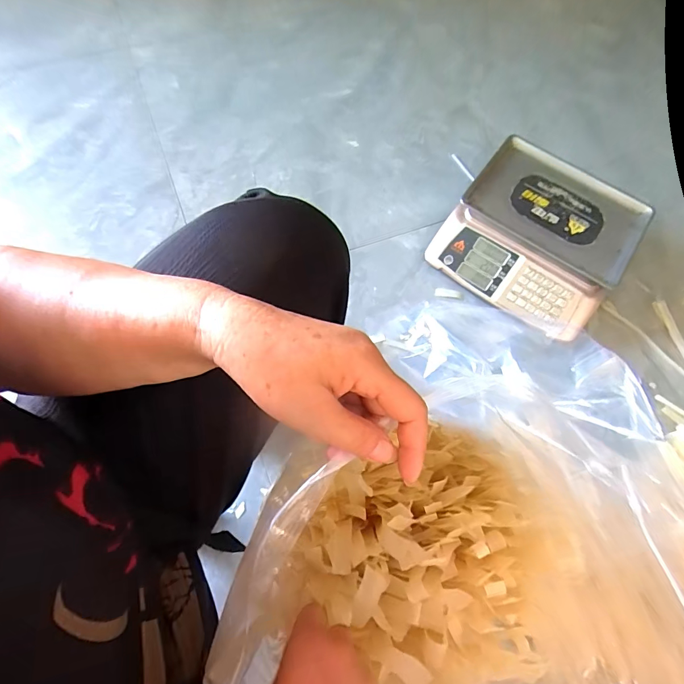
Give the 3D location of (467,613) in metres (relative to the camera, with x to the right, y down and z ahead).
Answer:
(0.119, 0.256, 0.369)

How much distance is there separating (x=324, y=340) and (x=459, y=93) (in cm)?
110.6

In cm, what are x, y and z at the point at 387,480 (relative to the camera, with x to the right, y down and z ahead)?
(4.9, 14.9, 42.1)

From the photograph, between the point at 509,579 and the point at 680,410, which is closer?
the point at 509,579

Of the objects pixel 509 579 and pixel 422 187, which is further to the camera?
pixel 422 187

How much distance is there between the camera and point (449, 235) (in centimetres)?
82.2

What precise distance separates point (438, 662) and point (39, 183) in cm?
121.1

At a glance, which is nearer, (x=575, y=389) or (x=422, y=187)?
(x=575, y=389)

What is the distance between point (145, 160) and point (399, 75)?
26.68 inches

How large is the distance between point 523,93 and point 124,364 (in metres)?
1.255

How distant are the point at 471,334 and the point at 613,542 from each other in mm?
410

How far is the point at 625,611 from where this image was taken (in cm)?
60.9

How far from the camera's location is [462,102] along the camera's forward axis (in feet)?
3.402

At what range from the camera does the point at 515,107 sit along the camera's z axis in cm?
106.0

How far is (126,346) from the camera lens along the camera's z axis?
22.3cm

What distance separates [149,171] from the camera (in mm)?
918

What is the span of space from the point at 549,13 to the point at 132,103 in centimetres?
123.9

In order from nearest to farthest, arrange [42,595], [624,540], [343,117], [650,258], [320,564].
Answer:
[42,595]
[320,564]
[624,540]
[650,258]
[343,117]

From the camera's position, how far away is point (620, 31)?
110.6 centimetres

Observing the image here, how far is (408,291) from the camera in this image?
0.821 m

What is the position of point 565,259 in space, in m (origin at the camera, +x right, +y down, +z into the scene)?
(0.444, -0.164, 0.778)

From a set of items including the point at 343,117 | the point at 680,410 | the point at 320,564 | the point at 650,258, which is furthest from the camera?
the point at 343,117

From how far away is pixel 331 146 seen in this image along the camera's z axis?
3.096ft
